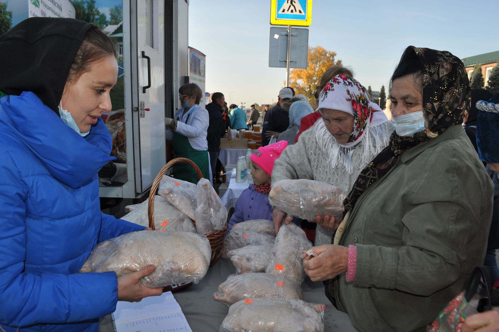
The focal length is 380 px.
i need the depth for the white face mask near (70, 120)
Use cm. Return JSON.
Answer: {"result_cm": 96.2}
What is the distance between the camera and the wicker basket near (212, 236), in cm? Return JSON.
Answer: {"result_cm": 150.8}
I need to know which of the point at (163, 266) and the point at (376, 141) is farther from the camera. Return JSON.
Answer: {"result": "point at (376, 141)"}
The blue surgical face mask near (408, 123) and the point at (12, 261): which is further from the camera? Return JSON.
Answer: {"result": "blue surgical face mask near (408, 123)"}
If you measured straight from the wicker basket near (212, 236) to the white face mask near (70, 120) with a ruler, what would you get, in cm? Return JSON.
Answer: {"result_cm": 73.6}
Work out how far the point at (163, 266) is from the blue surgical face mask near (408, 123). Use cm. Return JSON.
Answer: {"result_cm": 83.4}
